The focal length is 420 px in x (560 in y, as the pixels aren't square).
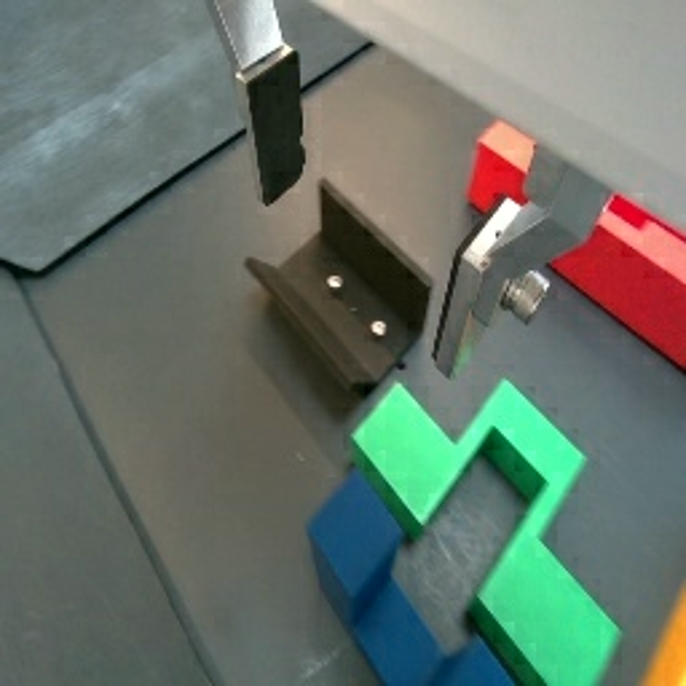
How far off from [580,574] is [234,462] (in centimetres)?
23.4

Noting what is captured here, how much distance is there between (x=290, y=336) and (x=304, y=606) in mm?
154

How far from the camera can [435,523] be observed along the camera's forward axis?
10.88 inches

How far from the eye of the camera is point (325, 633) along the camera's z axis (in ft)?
0.822

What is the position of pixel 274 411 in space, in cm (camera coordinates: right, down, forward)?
(-4.6, 3.9, 31.5)

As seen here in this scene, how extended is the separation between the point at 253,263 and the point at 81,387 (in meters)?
0.154

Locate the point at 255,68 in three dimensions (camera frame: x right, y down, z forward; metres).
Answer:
(-0.024, -0.063, 0.128)

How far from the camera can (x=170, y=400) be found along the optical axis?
1.052 feet

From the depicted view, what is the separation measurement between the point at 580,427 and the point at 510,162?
0.170 m

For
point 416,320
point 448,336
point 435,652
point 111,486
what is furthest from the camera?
point 416,320

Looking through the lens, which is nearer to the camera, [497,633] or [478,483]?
[497,633]

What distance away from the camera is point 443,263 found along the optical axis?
0.373 meters

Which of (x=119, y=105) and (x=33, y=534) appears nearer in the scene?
(x=33, y=534)

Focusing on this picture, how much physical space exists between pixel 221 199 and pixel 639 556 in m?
0.402

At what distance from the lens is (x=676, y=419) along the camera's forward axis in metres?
0.304

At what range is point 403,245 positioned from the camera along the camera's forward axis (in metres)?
0.384

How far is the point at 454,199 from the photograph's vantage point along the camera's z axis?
40.8cm

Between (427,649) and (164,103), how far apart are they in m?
0.424

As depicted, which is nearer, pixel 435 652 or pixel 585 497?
pixel 435 652

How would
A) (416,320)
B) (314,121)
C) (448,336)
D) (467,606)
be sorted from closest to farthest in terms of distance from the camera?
(448,336) < (467,606) < (416,320) < (314,121)

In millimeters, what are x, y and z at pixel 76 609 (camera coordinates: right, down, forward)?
(-138, 107, 221)

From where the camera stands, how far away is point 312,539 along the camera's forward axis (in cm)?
18.1

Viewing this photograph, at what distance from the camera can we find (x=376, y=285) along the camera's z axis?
348mm
